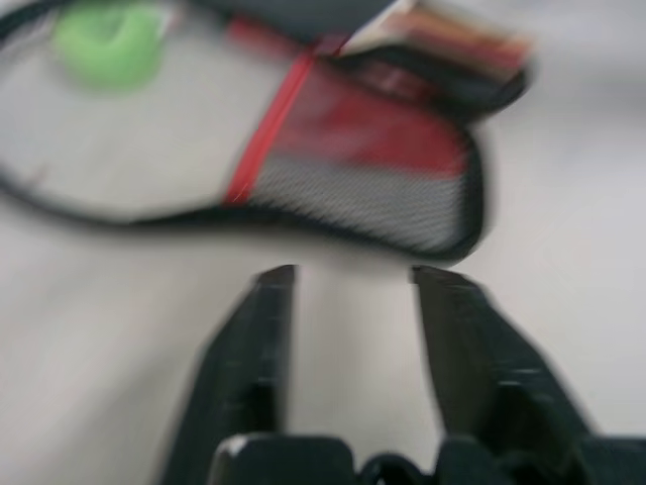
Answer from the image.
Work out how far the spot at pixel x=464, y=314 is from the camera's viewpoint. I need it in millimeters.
76 millimeters
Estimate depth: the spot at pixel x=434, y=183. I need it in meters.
0.197 meters
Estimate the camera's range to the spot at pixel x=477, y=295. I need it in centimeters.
8.2 centimeters
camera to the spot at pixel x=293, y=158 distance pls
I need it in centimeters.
19.3 centimeters
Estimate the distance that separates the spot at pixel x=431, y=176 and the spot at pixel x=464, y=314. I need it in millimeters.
135 millimeters
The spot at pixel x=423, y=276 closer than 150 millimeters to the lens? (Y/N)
Y
